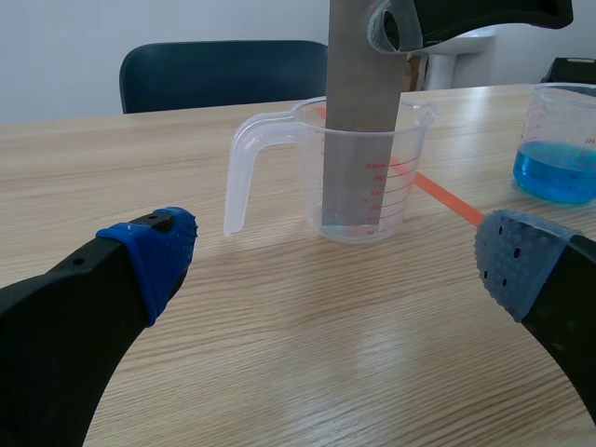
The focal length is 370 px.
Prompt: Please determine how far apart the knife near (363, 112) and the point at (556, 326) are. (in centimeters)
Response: Straight line: 17.2 centimeters.

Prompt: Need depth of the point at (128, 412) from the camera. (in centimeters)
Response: Somewhere near 15.5 centimeters.

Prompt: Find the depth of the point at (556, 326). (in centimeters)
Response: Estimated at 8.3 centimeters.

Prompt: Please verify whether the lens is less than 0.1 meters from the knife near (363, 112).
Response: no

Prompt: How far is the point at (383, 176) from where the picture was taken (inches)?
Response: It's 9.1 inches away.

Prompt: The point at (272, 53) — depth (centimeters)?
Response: Around 64.5 centimeters.

